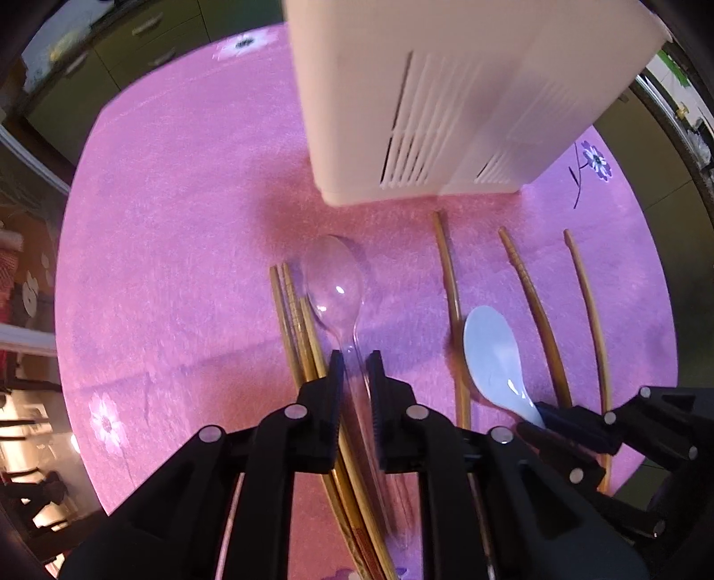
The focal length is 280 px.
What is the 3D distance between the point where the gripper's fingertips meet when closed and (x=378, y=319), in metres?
0.03

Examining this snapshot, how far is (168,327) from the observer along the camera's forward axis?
127 millimetres

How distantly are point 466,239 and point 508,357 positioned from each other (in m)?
0.07

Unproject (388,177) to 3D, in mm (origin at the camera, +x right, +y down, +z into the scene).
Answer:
(16, -54, 120)

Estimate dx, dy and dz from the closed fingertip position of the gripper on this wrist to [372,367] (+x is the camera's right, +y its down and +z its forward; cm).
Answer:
(0.8, -0.5, -2.3)

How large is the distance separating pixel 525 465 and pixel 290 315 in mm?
115

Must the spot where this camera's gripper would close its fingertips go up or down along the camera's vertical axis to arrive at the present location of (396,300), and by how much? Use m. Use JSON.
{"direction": "up", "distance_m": 0.031}

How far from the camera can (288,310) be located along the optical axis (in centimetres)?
13.1

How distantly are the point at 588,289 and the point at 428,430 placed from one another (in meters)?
0.16

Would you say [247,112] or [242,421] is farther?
[247,112]

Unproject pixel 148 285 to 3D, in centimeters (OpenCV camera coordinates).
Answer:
(-12.3, -0.5, 13.1)

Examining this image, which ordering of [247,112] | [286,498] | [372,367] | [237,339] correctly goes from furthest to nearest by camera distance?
[247,112] > [237,339] > [372,367] > [286,498]

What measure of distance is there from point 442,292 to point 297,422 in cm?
9.6

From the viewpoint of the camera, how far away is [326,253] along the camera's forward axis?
0.14 metres

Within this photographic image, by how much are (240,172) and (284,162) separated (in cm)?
2.9

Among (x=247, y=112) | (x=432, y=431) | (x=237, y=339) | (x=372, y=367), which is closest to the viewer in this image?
(x=432, y=431)

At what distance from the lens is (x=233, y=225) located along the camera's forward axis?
0.460 ft

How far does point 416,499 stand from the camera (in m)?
0.11

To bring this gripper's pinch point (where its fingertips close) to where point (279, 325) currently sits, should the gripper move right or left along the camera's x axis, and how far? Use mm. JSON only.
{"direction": "left", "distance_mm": 36}

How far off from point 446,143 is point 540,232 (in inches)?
4.00

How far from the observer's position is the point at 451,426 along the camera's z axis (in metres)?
0.07

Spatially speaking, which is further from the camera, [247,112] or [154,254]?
[247,112]

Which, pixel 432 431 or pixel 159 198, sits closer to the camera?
pixel 432 431

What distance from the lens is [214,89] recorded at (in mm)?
168

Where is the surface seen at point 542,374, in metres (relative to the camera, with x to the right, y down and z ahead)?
(0.111, 0.048, 0.129)

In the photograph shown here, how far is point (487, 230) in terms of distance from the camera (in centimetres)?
14.5

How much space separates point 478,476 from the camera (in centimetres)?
6.2
